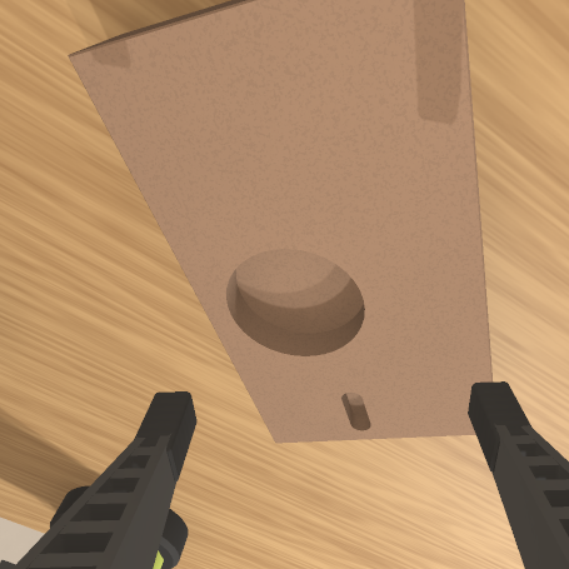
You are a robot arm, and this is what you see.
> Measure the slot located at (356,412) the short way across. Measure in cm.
approximately 0.8 cm
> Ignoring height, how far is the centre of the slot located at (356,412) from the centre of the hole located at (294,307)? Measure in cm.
approximately 5.6 cm
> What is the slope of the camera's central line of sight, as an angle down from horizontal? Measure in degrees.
approximately 50°
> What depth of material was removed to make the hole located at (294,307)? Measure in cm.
approximately 1.2 cm
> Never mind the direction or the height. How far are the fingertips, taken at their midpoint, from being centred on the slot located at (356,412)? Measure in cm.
approximately 6.6 cm
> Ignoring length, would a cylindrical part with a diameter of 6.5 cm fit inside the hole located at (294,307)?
nope
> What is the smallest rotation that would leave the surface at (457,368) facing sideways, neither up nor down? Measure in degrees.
approximately 90°
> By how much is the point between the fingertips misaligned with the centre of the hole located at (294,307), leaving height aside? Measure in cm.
approximately 2.3 cm
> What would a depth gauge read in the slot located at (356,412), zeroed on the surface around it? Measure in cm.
approximately 0.7 cm
